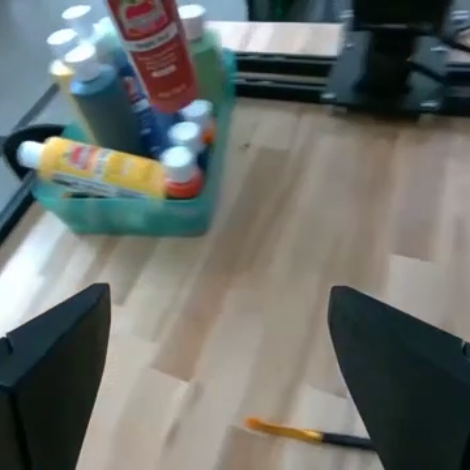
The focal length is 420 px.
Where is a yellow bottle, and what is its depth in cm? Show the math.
Pixel: (99, 171)
Edges: (87, 192), (97, 147)
Size in the image = sqrt((97 - 87)^2 + (192 - 147)^2) = 46 px
True size: about 4.8 cm
Distance = focal length * true size / size in the image = 420 * 4.8 / 46 = 43.8 cm
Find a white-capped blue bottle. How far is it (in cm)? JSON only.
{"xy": [97, 33], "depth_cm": 43.1}
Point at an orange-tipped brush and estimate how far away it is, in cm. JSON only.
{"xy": [306, 435], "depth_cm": 31.4}
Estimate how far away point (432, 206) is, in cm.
41.3
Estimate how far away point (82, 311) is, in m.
0.089
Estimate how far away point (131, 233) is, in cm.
46.2
